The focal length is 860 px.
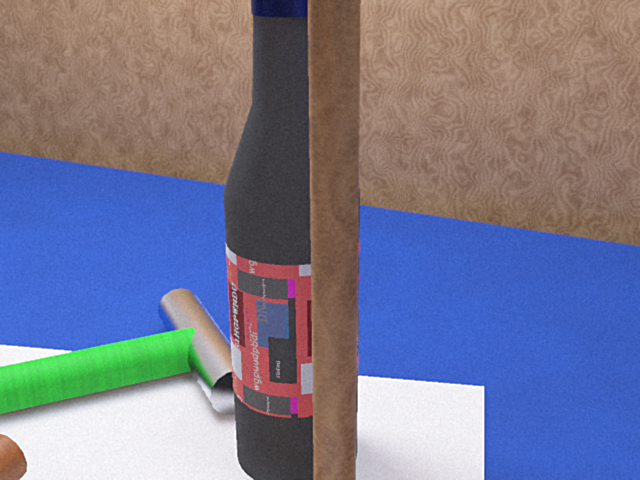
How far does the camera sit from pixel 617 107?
0.672 m

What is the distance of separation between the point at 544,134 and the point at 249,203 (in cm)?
41.4

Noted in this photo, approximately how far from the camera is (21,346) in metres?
0.533

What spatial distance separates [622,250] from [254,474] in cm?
38.4

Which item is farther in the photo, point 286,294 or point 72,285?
point 72,285

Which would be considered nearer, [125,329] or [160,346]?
[160,346]

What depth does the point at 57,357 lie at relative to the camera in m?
0.468

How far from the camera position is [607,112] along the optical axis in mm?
676

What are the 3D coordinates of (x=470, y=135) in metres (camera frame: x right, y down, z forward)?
(0.128, -0.089, 0.730)

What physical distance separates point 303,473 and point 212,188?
1.478 ft

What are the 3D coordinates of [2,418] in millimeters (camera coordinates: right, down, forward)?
(-169, 95, 460)

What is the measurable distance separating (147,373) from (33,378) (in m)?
0.061

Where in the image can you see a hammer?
(131, 361)

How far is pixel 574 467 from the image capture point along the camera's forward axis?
41.9 cm

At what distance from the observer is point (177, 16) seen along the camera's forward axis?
2.661ft

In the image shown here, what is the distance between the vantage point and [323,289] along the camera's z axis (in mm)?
312

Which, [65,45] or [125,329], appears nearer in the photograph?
[125,329]

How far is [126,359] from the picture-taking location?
47.5 cm
